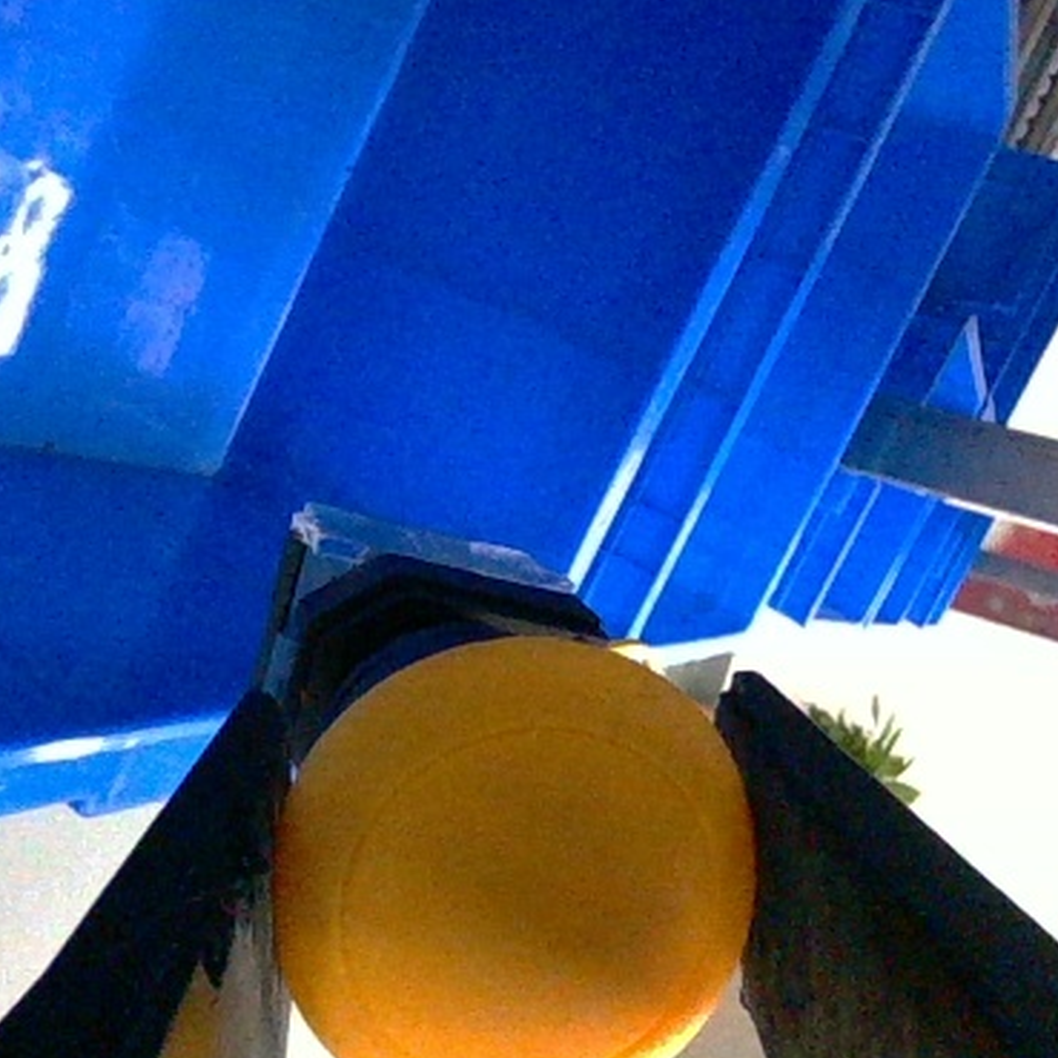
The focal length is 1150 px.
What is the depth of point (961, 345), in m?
1.063
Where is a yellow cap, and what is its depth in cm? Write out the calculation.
Pixel: (511, 855)
Edge pixels: (276, 881), (752, 881)
Apparent size = 752 - 276 = 476 px
Real size: about 3.6 cm
Depth = focal length * real size / apparent size = 1150 * 3.6 / 476 = 8.7 cm
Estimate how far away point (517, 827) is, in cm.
8.3
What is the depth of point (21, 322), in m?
0.390
